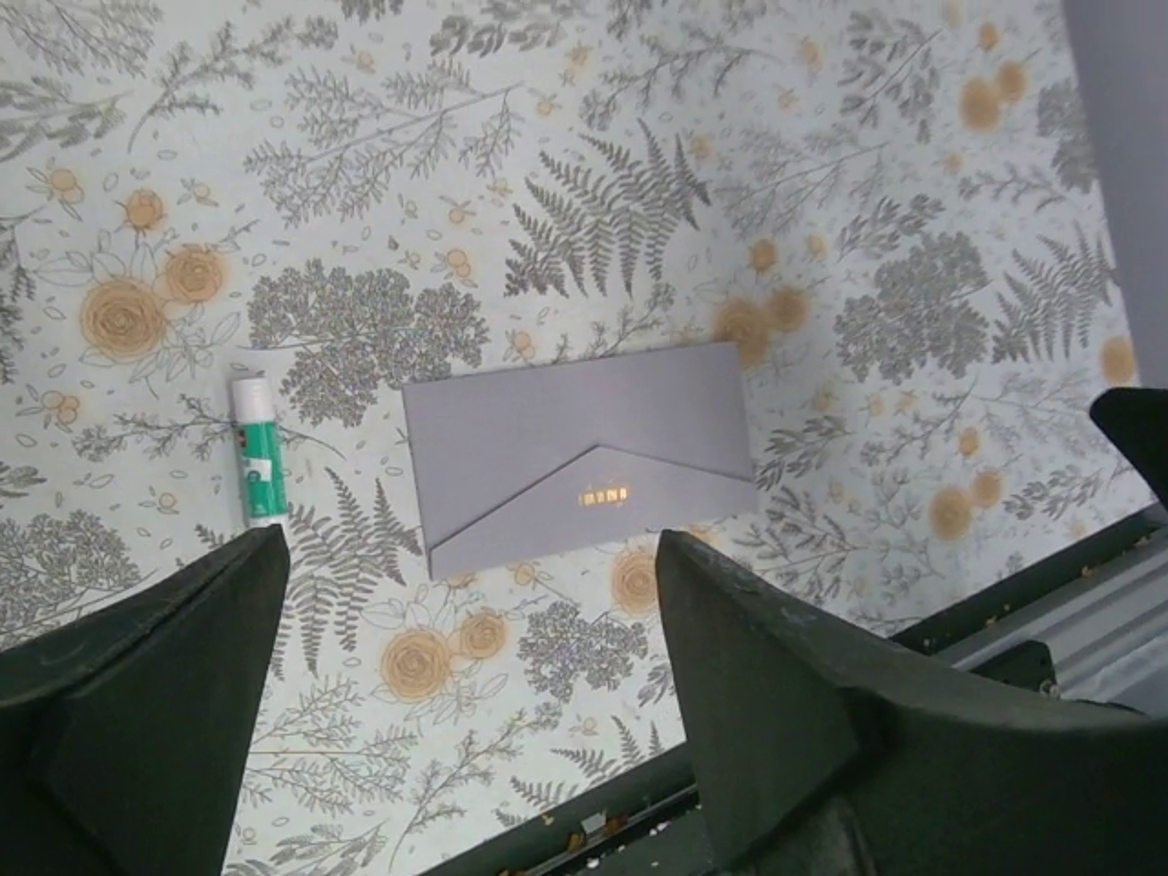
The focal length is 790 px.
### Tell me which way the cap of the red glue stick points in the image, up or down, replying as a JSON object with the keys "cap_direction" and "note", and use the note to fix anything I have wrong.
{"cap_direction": "up", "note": "The glue stick is green and white, not red."}

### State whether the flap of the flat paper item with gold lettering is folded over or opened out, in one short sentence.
The flap is folded over.

### Please give distance of the envelope seen at (579,448) from the glue stick seen at (258,473).
18.6 cm.

### The envelope seen at (579,448) or the glue stick seen at (258,473): which one is nearer the camera?
The glue stick.

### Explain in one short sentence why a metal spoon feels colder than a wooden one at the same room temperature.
Metal conducts heat away from your hand faster than wood does.

### Any idea how wide the envelope seen at (579,448) is?
11.0 cm.

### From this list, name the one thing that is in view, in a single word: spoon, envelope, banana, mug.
Envelope

